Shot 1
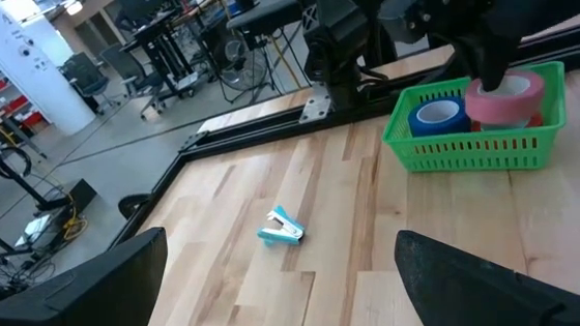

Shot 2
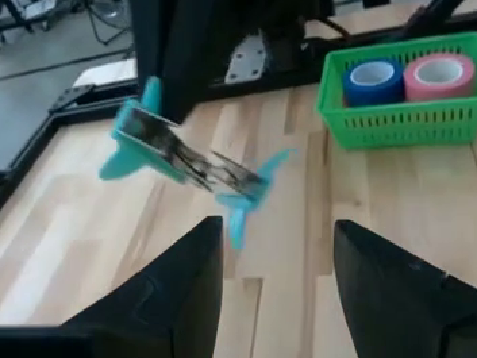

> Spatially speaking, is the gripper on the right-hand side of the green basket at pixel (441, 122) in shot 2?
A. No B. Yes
A. No
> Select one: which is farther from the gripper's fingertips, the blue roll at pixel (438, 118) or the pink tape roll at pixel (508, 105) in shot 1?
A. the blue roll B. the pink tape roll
A. the blue roll
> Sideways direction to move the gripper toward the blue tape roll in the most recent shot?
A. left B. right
B. right
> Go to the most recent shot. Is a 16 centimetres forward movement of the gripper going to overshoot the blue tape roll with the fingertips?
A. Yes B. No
B. No
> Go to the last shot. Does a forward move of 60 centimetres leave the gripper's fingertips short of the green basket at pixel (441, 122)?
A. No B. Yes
A. No
